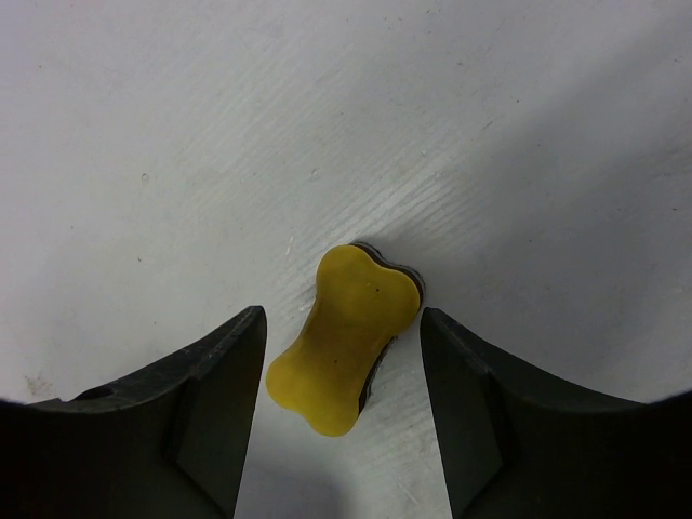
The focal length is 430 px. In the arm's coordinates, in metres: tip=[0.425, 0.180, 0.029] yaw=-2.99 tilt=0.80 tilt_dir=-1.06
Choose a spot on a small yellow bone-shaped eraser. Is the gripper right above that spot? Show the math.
Small yellow bone-shaped eraser: pixel (344, 337)
Spot straight below the gripper: (339, 308)
Offset right in the image ≈ 0.002 m
Offset up in the image ≈ -0.010 m
Image right, in the arm's axes = (cos(yaw), sin(yaw)) = (cos(-2.99), sin(-2.99)) = (-0.989, -0.151)
Image up, in the arm's axes = (-sin(yaw), cos(yaw)) = (0.151, -0.989)
Move = offset right × image right + offset up × image up = 0.002 × (-0.989, -0.151) + (-0.010) × (0.151, -0.989) = (-0.003, 0.010) m
Goal = tip + move = (0.425, 0.180) + (-0.003, 0.010) = (0.422, 0.190) m
Length of the move = √((-0.003)² + 0.010²) = 0.010 m
Lined up (within 0.02 m)? 0.010 < 0.02, so yes
